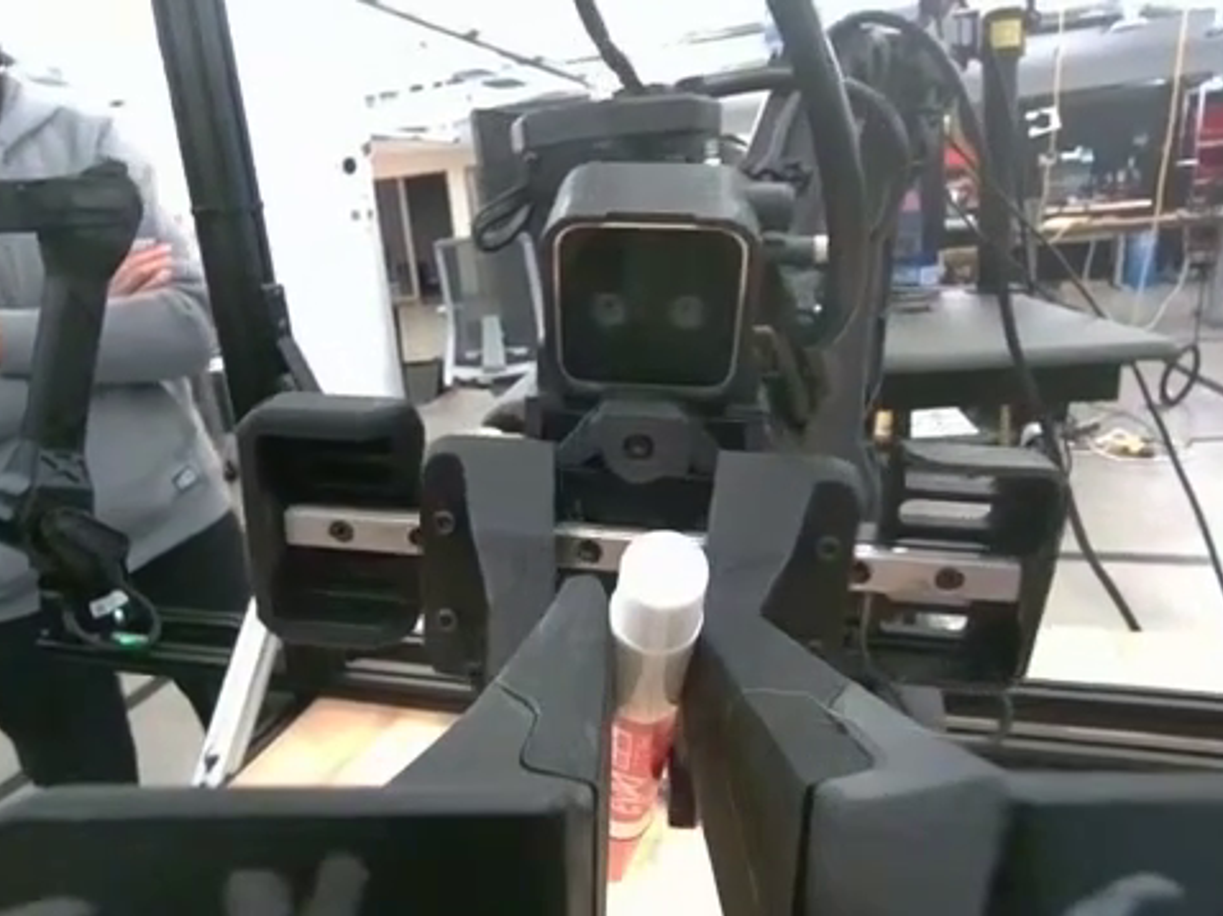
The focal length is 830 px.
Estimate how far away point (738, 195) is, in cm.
18.6
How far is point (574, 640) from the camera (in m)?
0.09
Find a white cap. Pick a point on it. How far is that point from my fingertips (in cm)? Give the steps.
Where the fingertips would meet: pixel (642, 606), depth ≈ 10.9 cm
White cap: pixel (658, 592), depth ≈ 8.6 cm
Ahead = object depth - fingertip depth = 8.6 - 10.9 = -2.3 cm
Right of the fingertips ≈ -0.1 cm
Down from the fingertips ≈ -0.5 cm
Distance = sqrt(ahead^2 + right^2 + down^2) = sqrt((-2.3)^2 + (-0.1)^2 + (-0.5)^2) = 2.4 cm
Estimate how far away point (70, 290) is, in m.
0.62
